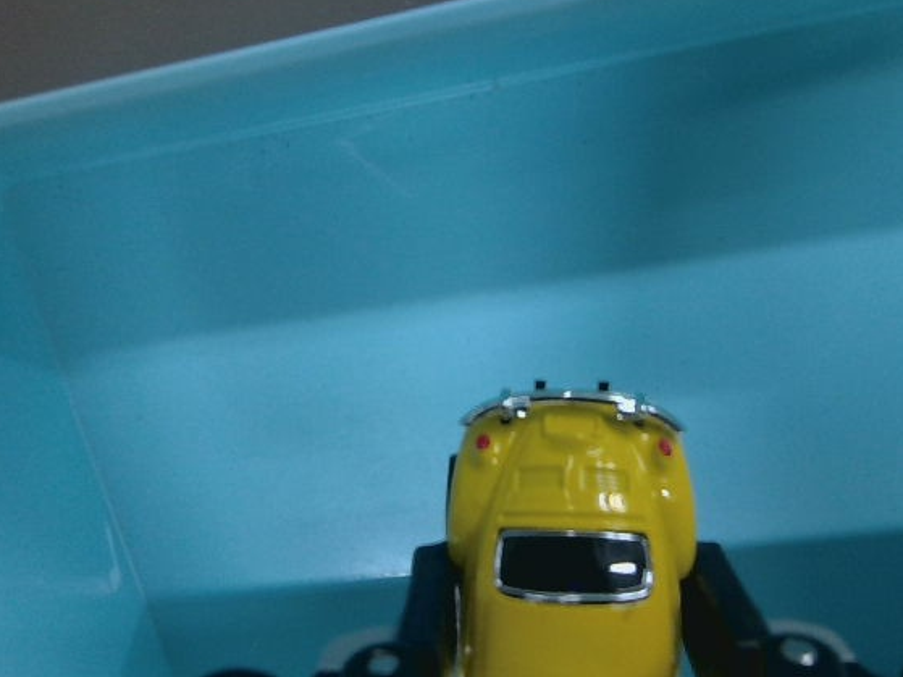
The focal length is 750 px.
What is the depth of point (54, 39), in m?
0.228
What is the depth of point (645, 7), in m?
0.173
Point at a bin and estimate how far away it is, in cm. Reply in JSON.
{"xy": [714, 176], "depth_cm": 21.1}
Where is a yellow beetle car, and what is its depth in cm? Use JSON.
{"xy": [571, 508], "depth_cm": 13.6}
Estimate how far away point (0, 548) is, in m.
0.229
